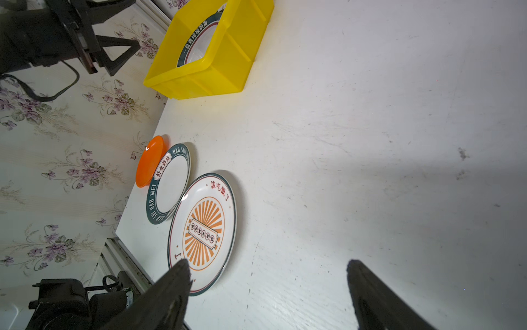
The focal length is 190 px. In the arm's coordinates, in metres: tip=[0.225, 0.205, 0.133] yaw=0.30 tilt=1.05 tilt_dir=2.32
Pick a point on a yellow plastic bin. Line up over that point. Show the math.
Yellow plastic bin: at (216, 74)
Where the gripper would land: (340, 261)
Error right in the picture ≈ -0.159 m
Error up in the picture ≈ 0.293 m
Picture right, in the arm's axes = (cos(yaw), sin(yaw)) = (cos(0.30), sin(0.30)) = (0.955, 0.296)
Picture up, in the arm's axes = (-sin(yaw), cos(yaw)) = (-0.296, 0.955)
Move = error right × picture right + error up × picture up = -0.159 × (0.955, 0.296) + 0.293 × (-0.296, 0.955) = (-0.239, 0.233) m
New position = tip + move = (0.225, 0.205) + (-0.239, 0.233) = (-0.014, 0.438) m
Length of the move = √((-0.239)² + 0.233²) = 0.334 m
Lined up before the move (within 0.02 m)? 0.334 ≥ 0.02, so no
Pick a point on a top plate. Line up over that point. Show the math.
Top plate: at (169, 182)
Where the gripper would land: (340, 261)
Error right in the picture ≈ -0.384 m
Error up in the picture ≈ 0.156 m
Picture right, in the arm's axes = (cos(yaw), sin(yaw)) = (cos(0.30), sin(0.30)) = (0.955, 0.296)
Picture up, in the arm's axes = (-sin(yaw), cos(yaw)) = (-0.296, 0.955)
Move = error right × picture right + error up × picture up = -0.384 × (0.955, 0.296) + 0.156 × (-0.296, 0.955) = (-0.413, 0.035) m
New position = tip + move = (0.225, 0.205) + (-0.413, 0.035) = (-0.188, 0.240) m
Length of the move = √((-0.413)² + 0.035²) = 0.414 m
Lined up before the move (within 0.02 m)? 0.414 ≥ 0.02, so no
